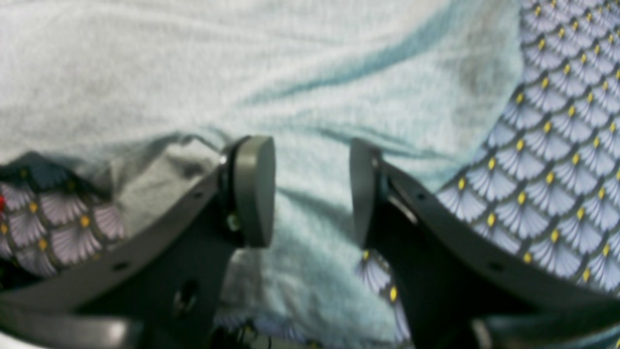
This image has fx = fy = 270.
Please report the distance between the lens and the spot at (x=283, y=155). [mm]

The range from the camera to the spot at (x=283, y=155) is 181 mm.

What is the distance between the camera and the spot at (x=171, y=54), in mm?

The spot at (x=171, y=54) lies at roughly 211 mm from the camera.

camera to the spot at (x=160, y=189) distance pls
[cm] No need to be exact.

The depth of the spot at (x=160, y=189) is 17 cm.

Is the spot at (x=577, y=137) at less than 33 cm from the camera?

yep

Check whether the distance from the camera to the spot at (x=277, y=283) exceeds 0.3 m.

nope

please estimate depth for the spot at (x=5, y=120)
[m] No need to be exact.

The spot at (x=5, y=120) has a depth from the camera of 0.19 m.

